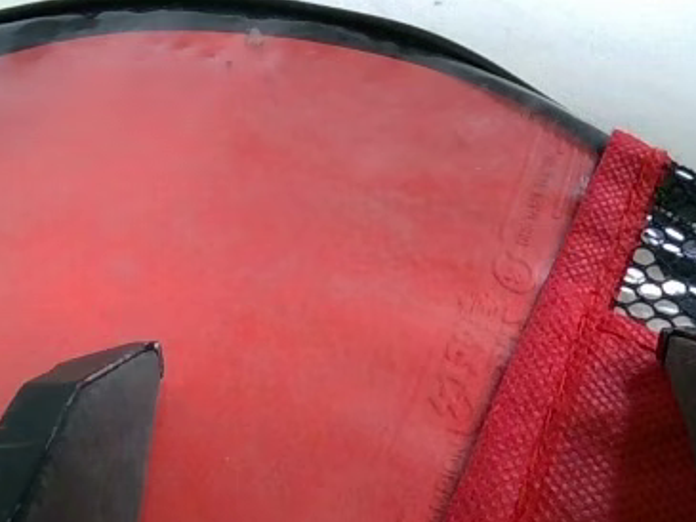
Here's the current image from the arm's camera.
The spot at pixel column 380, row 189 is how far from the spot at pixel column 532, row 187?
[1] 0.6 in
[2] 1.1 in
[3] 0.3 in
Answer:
[2] 1.1 in
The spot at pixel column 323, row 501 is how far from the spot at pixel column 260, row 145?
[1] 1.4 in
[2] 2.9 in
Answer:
[2] 2.9 in
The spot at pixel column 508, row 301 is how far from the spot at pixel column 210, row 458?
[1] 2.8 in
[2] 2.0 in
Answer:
[2] 2.0 in
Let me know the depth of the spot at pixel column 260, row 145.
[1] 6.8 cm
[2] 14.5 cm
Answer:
[2] 14.5 cm
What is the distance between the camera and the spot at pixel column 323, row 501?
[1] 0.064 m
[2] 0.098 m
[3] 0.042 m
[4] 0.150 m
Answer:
[2] 0.098 m
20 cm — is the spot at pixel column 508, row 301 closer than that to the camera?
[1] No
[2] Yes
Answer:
[2] Yes
